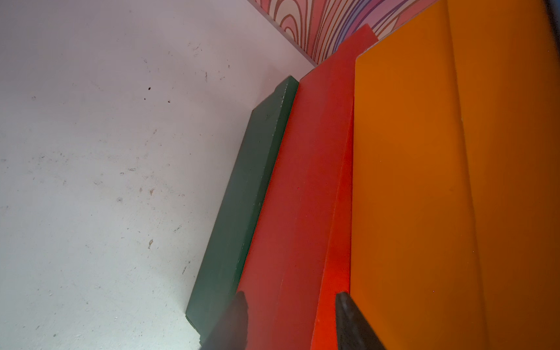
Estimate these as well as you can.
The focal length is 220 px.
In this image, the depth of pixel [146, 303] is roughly twenty-eight centimetres.
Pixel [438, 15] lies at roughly fifteen centimetres from the camera.
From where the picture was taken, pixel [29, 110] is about twenty-five centimetres away.
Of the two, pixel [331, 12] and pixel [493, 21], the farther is pixel [331, 12].
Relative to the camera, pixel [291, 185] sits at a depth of twenty-three centimetres.
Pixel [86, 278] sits twenty-five centimetres from the camera.
